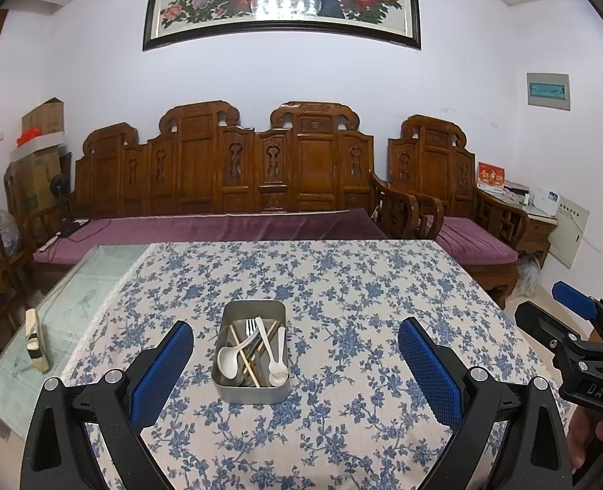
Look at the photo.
From where the picture was taken, the surface at (338, 321) is about 1.8 ft away.
From where the picture was taken, the surface at (310, 219) is about 4.5 ft away.
From where the picture was taken, the surface at (277, 106) is about 4.4 ft away.
From where the picture was taken, the surface at (317, 216) is about 4.6 ft away.
From where the picture was taken, the surface at (363, 454) is about 0.9 ft away.
From where the picture was taken, the surface at (288, 69) is about 4.1 ft away.
The surface at (451, 207) is at a depth of 5.0 ft.
